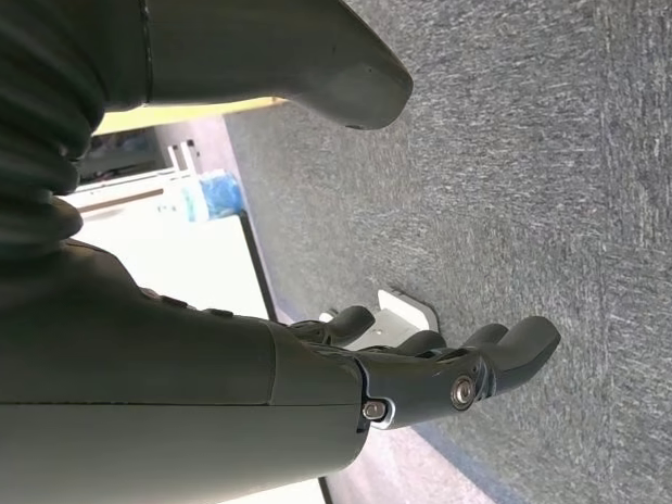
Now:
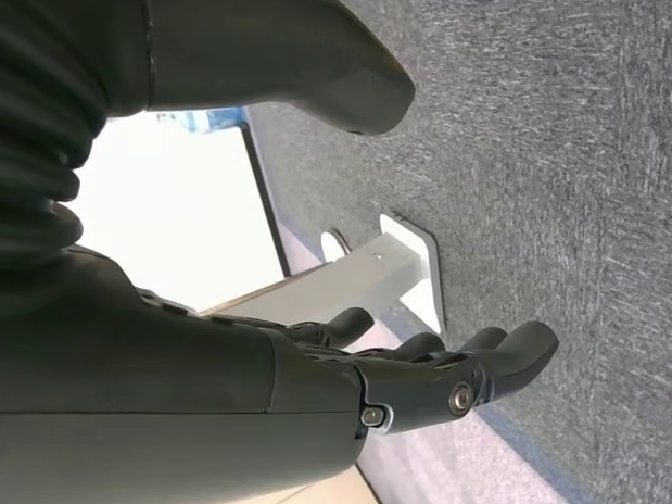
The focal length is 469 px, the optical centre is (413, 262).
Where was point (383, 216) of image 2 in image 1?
[382, 292]
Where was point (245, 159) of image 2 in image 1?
[244, 246]
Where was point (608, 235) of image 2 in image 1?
[609, 292]
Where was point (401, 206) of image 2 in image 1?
[398, 281]
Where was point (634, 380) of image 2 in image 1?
[655, 445]
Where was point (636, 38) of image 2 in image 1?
[614, 101]
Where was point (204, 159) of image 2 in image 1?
[203, 247]
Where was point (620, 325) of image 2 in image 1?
[632, 385]
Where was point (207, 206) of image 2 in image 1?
[205, 294]
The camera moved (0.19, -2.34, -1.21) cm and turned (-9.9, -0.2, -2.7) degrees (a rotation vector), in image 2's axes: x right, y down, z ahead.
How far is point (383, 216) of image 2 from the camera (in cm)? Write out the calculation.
Same point in image 1: (382, 292)
Lens distortion: small
Without the rotation = (382, 292) rotated by (9.9, 0.2, 2.7) degrees = (384, 209)
Disparity in y = 209 - 216 = -7 px, too small to triangulate
Estimated depth ≈ 164.0 cm
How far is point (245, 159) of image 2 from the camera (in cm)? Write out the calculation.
Same point in image 1: (244, 246)
Lens distortion: small
Without the rotation = (244, 246) rotated by (9.9, 0.2, 2.7) degrees = (245, 155)
Disparity in y = 155 - 159 = -4 px, too small to triangulate
Estimated depth ≈ 345.8 cm
